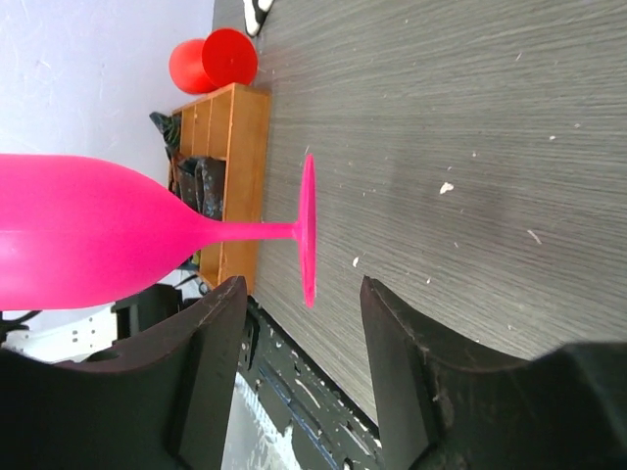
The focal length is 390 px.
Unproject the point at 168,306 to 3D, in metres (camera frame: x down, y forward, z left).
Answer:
(0.088, 0.501, 0.183)

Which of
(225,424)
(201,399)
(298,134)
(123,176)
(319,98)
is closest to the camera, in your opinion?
(201,399)

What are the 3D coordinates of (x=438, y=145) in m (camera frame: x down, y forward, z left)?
(-0.062, 0.254, -0.086)

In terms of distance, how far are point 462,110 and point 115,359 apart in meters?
0.236

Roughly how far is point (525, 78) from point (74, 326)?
0.551m

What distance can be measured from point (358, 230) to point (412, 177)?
71mm

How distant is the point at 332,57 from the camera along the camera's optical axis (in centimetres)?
35.9

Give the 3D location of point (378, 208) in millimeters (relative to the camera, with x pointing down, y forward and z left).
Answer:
(-25, 303, -55)

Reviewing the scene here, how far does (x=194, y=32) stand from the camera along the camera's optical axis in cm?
72.0

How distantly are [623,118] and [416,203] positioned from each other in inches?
4.83

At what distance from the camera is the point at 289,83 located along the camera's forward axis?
1.420ft

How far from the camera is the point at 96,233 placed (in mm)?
168

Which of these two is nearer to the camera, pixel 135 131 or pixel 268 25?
pixel 268 25

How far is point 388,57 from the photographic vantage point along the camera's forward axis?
0.295 meters

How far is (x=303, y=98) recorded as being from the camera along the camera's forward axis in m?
0.406

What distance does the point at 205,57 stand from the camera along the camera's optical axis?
474 mm

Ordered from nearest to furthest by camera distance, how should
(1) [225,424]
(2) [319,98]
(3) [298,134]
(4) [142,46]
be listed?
(1) [225,424] → (2) [319,98] → (3) [298,134] → (4) [142,46]

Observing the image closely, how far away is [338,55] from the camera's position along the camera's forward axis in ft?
1.154

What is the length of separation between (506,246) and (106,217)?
0.670 ft

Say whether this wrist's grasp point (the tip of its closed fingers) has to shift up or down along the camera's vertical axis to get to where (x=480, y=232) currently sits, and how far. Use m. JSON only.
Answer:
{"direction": "up", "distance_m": 0.022}

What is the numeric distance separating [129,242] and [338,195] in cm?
21.0

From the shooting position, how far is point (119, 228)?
0.563 feet

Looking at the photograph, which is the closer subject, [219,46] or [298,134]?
[298,134]

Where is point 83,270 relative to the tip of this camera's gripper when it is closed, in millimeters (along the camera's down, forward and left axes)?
(-4, 20, 98)

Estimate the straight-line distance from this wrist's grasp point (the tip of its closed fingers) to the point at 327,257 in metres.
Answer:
0.215

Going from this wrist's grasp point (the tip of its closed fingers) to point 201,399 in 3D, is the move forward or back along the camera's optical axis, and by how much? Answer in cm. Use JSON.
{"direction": "back", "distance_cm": 6.2}

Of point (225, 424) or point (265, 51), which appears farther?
point (265, 51)
